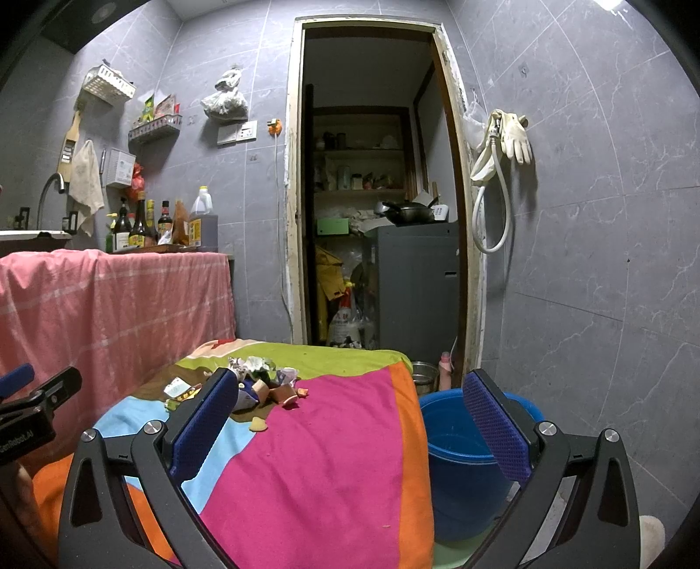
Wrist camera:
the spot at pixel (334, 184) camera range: 214 centimetres
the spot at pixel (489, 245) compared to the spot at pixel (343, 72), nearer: the spot at pixel (489, 245)
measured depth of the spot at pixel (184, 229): 79 centimetres
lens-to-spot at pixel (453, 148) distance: 101 centimetres
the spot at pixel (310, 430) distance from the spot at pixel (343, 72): 214 centimetres
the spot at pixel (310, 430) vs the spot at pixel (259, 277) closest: the spot at pixel (310, 430)
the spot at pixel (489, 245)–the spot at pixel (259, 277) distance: 90 centimetres
